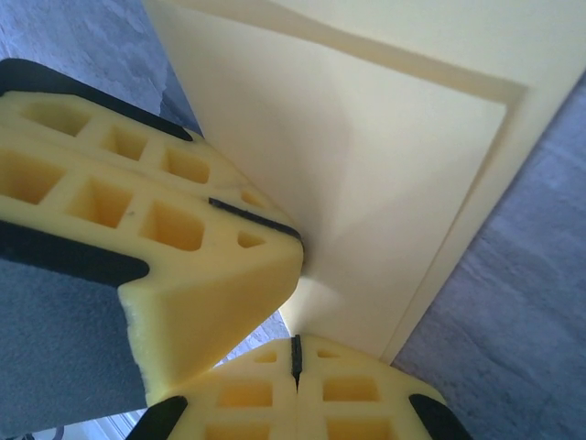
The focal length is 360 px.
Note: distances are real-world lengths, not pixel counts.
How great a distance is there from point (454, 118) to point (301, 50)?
3.0cm

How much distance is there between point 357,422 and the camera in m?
0.057

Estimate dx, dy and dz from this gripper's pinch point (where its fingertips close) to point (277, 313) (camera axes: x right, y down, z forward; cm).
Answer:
(-0.6, -1.0, 0.4)

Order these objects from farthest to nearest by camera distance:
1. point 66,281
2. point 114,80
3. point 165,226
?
point 114,80
point 165,226
point 66,281

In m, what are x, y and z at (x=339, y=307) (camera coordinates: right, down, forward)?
(0.010, 0.020, 0.080)

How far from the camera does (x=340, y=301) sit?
79mm

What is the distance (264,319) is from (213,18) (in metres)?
0.065

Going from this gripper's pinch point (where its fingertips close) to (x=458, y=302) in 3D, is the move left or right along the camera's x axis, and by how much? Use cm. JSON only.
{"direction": "right", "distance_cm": 2.8}

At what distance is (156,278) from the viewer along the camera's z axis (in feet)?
0.168

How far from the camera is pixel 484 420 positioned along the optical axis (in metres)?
0.067

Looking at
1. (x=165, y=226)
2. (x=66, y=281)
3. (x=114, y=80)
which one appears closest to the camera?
(x=66, y=281)

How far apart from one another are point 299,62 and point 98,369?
0.063m

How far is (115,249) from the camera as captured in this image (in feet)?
0.168

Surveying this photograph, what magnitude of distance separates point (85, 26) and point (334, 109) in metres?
0.098

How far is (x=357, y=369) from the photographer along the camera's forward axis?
72mm

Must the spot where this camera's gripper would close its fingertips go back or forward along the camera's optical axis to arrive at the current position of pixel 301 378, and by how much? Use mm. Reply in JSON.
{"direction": "back", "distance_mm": 25}

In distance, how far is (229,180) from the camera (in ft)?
0.261

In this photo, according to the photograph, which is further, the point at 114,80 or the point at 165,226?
the point at 114,80

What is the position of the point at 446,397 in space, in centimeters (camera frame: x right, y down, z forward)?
(3.1, 3.6, 7.1)

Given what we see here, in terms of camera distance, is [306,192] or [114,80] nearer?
[306,192]

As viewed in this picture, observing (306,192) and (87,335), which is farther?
(306,192)

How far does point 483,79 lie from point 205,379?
0.229ft

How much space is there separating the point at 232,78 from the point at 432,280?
0.058m

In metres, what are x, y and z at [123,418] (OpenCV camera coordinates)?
(-0.117, 0.135, 0.242)

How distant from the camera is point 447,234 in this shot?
60 millimetres

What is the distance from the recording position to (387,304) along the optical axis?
0.072 metres

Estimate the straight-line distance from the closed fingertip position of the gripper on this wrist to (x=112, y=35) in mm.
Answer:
107
